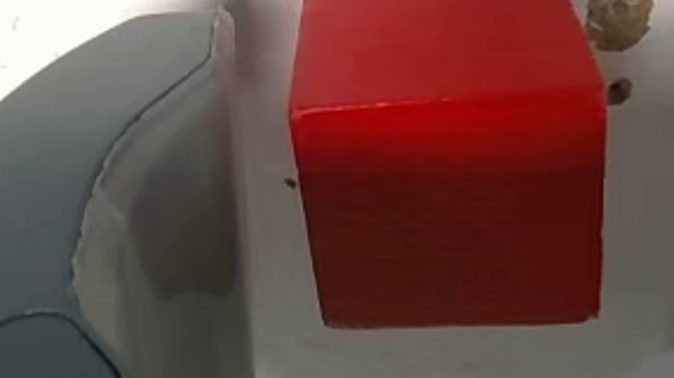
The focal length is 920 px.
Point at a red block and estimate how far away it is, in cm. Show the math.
Location: (449, 104)
Endpoints: (294, 145), (604, 145)
Span in pixels = 604 - 294 = 310 px
Actual span ≈ 4.0 cm
Depth = focal length * actual span / span in pixels = 920 * 4.0 / 310 = 11.9 cm
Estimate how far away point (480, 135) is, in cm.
11.9
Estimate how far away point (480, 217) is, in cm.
12.5
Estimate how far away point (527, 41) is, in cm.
12.6
